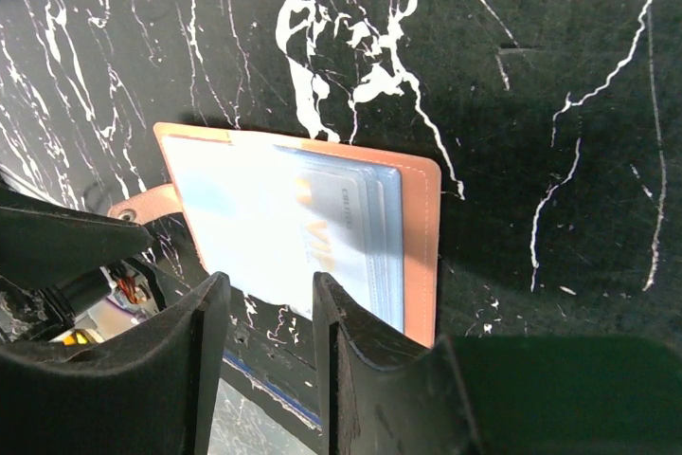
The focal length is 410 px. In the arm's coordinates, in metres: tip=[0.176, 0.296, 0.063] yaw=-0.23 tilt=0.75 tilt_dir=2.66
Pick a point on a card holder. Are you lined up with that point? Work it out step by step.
Card holder: pixel (298, 208)
Going straight down, the gripper lands at: (338, 223)
Gap right in the picture ≈ -0.022 m
Gap up in the picture ≈ -0.002 m
Picture right, in the arm's axes = (cos(yaw), sin(yaw)) = (cos(-0.23), sin(-0.23)) = (0.974, -0.228)
Picture up, in the arm's axes = (-sin(yaw), cos(yaw)) = (0.228, 0.974)
Move = gap right × picture right + gap up × picture up = -0.022 × (0.974, -0.228) + (-0.002) × (0.228, 0.974) = (-0.022, 0.003) m
Target = tip + move = (0.176, 0.296) + (-0.022, 0.003) = (0.154, 0.299) m
Length of the move = √((-0.022)² + 0.003²) = 0.022 m
Lined up (within 0.02 m)? 0.022 ≥ 0.02, so no
